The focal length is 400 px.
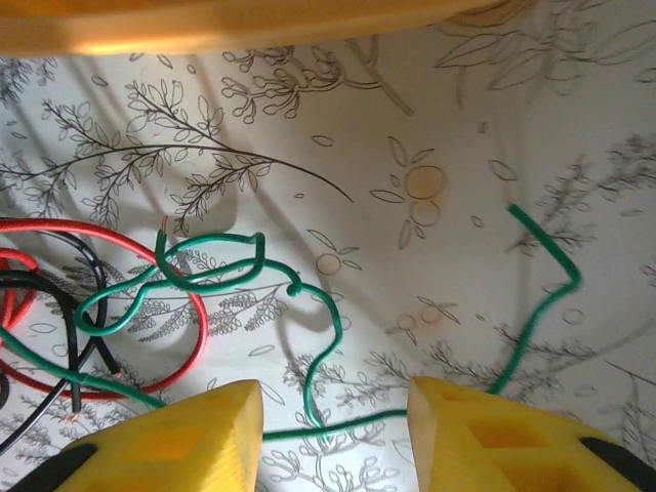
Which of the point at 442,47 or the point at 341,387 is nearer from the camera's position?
the point at 442,47

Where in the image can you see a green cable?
(337,323)

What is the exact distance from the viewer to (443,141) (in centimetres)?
12.5

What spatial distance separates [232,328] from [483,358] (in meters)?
0.093

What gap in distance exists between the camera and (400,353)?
146 millimetres

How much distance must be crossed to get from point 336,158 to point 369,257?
0.035m

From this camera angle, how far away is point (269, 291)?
0.477ft

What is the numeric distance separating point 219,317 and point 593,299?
0.132 meters

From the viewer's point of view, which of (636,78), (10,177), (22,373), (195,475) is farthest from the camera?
(22,373)

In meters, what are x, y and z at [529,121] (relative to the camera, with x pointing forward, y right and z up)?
(0.121, 0.060, 0.038)

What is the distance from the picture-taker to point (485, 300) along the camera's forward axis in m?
0.138

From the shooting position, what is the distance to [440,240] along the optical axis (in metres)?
0.134

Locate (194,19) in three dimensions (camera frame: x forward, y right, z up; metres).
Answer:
(0.119, -0.041, 0.068)

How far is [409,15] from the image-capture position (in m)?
0.115

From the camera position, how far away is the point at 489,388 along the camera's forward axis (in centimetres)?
14.6

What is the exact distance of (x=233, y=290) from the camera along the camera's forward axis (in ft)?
0.481

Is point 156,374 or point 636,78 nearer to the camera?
point 636,78

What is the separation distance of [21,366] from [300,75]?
0.165 meters
